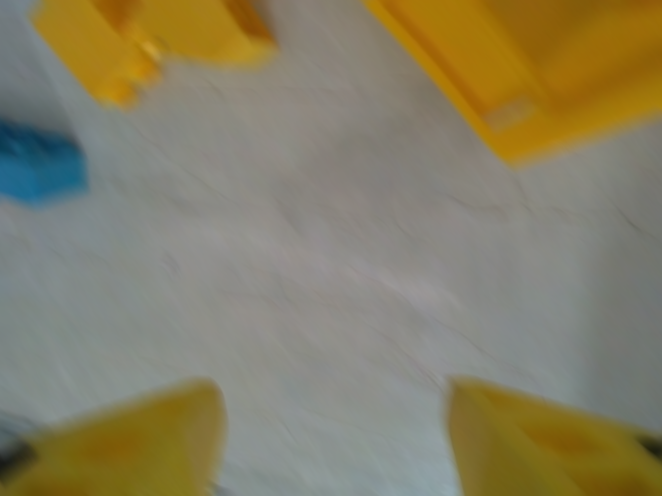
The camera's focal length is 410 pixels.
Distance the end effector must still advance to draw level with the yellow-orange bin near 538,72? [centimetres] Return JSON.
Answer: {"estimate_cm": 4.9}
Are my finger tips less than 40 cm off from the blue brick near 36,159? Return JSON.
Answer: {"estimate": true}
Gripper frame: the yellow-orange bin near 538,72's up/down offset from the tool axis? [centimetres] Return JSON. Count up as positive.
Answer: {"up_cm": 6.7}
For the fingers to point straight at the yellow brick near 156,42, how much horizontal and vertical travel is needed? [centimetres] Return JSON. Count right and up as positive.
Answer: {"right_cm": -5.9, "up_cm": 7.5}
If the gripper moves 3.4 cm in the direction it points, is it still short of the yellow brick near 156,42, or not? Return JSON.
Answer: {"estimate": true}
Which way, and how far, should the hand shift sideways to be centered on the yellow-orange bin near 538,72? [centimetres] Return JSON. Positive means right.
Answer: {"right_cm": 5.5}
